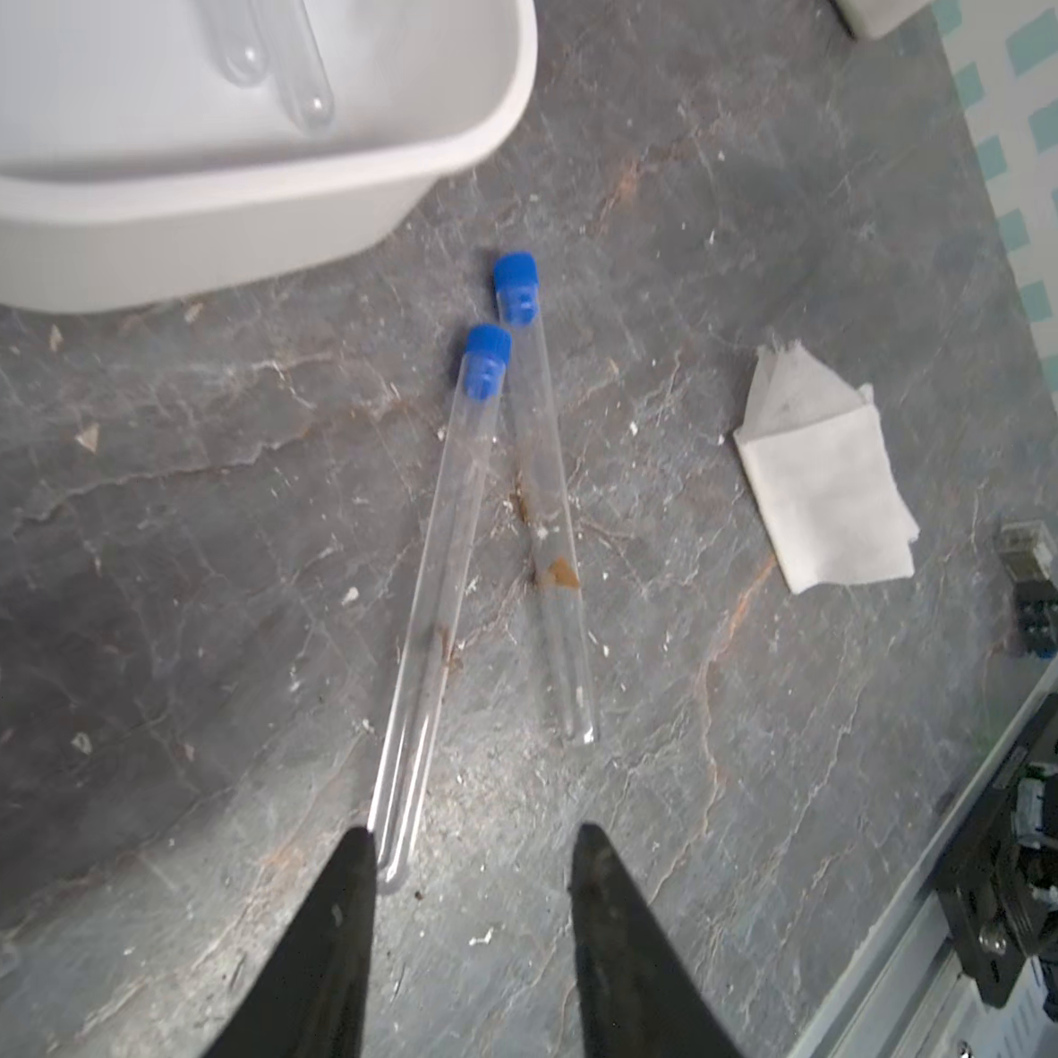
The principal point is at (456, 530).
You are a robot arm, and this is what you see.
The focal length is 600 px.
What translation vector, in cm, points from the camera to the tube? Axes: x right, y down, z forward.
(-0.9, 2.4, 18.6)

